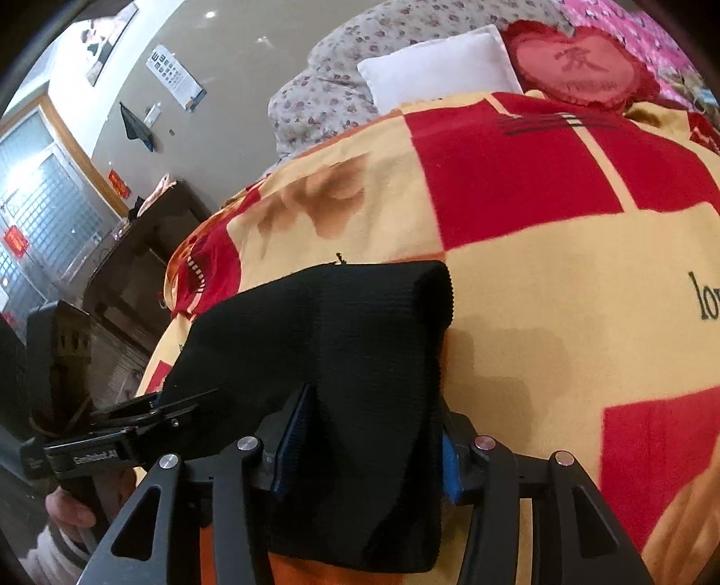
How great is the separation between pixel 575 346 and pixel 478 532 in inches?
3.89

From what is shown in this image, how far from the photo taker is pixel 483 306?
0.135 m

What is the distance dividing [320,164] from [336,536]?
400 millimetres

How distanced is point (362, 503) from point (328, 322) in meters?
0.070

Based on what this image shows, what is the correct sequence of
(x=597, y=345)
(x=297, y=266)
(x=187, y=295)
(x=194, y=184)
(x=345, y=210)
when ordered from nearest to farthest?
(x=597, y=345) → (x=345, y=210) → (x=297, y=266) → (x=187, y=295) → (x=194, y=184)

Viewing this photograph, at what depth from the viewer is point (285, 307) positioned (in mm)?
127

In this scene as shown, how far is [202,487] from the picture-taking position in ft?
0.197

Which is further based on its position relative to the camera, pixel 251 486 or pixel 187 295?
pixel 187 295

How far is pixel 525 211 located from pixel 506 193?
0.059 feet

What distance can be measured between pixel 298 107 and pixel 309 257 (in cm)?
79.6

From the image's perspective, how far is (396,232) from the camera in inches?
7.10

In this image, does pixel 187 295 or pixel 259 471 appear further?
pixel 187 295

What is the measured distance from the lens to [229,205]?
659 millimetres

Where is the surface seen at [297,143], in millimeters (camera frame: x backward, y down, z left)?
(-798, -608, 220)

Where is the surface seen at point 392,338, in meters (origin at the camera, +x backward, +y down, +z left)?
(-0.094, 0.006, -0.011)

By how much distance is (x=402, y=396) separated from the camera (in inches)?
3.55

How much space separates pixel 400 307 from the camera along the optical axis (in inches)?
3.63

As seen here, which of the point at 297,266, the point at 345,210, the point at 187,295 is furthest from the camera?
the point at 187,295

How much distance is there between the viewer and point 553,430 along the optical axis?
93mm

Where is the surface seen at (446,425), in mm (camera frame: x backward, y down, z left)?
(-86, 35, -29)

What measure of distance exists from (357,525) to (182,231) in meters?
2.114

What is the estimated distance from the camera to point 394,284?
3.77 inches
